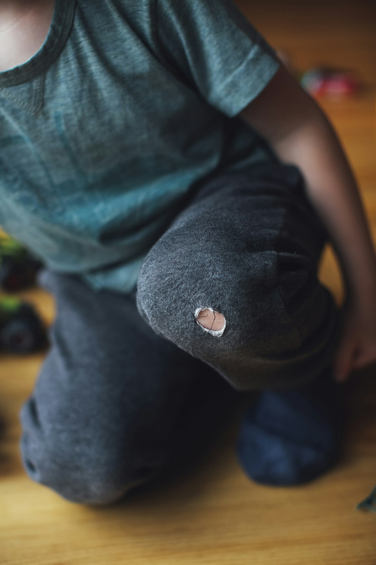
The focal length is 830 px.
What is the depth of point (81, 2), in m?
0.54
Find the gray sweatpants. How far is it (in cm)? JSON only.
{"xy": [164, 342], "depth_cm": 64.8}
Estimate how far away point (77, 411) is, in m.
0.62
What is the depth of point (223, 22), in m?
0.55
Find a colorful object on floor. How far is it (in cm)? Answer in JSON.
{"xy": [331, 82], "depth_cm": 113.3}
